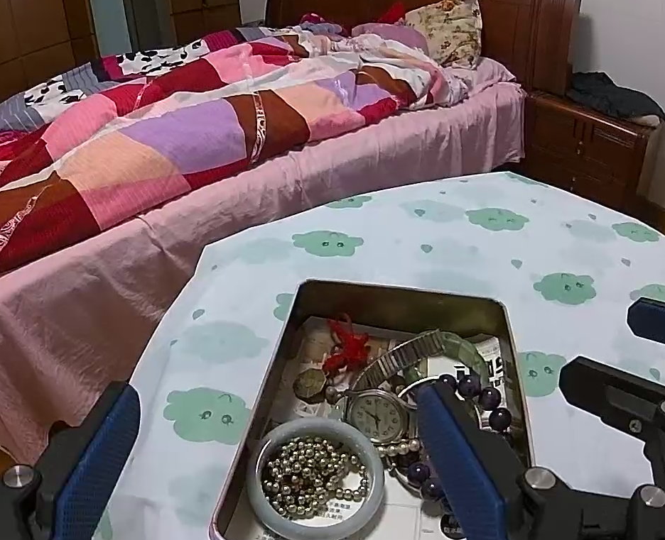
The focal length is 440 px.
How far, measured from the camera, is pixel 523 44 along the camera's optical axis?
1528 mm

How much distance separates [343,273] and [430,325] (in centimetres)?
10.0

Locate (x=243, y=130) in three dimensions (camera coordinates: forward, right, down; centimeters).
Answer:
(93.5, -19.5, -31.6)

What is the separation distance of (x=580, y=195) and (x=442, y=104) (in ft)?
2.248

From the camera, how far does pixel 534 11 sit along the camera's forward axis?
4.701 ft

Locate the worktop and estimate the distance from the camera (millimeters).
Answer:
[450,237], 433 millimeters

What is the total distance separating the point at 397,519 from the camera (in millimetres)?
208

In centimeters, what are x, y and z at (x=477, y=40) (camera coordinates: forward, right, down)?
(159.0, 63.8, -95.6)

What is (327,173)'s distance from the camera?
1.015 metres

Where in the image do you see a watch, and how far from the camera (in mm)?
(376, 411), 248 mm

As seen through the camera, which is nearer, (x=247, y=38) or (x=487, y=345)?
(x=487, y=345)

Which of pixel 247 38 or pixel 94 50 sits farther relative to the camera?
pixel 94 50

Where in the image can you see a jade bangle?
(317, 480)

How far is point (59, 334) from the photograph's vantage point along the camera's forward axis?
2.283 ft

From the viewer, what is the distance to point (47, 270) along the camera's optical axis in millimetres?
662

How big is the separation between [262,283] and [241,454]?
0.198 meters

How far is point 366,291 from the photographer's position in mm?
311

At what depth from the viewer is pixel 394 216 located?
0.461 meters

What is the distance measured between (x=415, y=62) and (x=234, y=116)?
0.763 m

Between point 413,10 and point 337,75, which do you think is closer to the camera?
point 337,75
